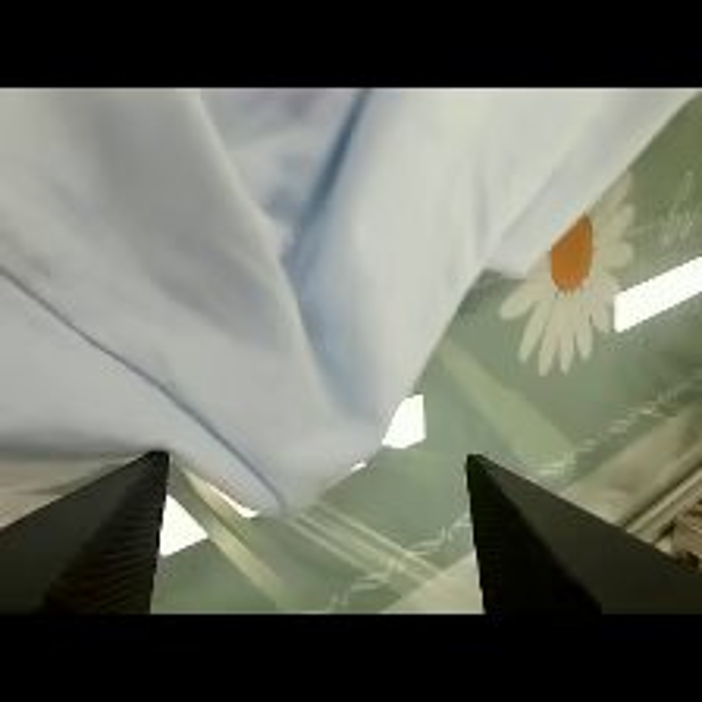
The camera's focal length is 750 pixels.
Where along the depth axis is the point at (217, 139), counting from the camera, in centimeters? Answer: 23.2
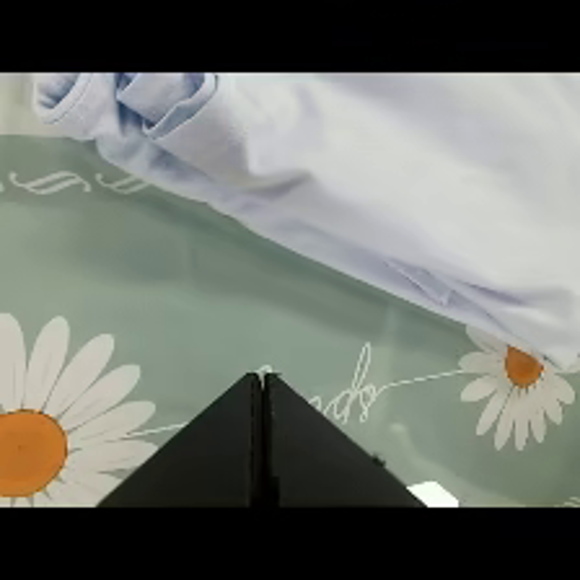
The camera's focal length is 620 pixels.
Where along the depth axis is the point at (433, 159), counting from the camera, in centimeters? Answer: 36.4
